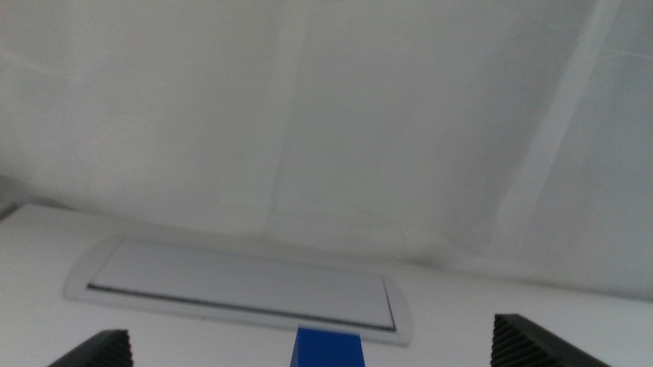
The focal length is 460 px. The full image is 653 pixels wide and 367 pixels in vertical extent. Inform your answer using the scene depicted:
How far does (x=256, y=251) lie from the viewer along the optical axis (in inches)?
21.79

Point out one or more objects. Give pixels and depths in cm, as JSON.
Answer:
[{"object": "blue cube", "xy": [329, 348], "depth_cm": 33.4}]

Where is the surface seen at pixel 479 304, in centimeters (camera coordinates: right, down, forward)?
(17.3, 13.9, 54.5)

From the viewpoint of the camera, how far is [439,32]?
0.488m

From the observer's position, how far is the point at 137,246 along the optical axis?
19.83 inches

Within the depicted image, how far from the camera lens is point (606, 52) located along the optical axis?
50.6 cm

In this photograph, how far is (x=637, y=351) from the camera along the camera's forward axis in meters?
0.521

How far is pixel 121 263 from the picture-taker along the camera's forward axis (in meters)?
0.468

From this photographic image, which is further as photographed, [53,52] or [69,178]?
[69,178]

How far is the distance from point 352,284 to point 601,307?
33.7cm

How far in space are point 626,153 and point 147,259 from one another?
0.563 meters

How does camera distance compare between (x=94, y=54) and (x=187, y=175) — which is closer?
(x=94, y=54)

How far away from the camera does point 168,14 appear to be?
1.542 feet

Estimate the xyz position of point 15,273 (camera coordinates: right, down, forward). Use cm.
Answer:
(-29.0, 8.1, 42.5)

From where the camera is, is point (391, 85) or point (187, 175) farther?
point (187, 175)

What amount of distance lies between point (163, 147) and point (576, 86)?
1.550 ft

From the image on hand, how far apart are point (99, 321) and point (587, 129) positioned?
1.796 ft

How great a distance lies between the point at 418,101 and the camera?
0.519 meters
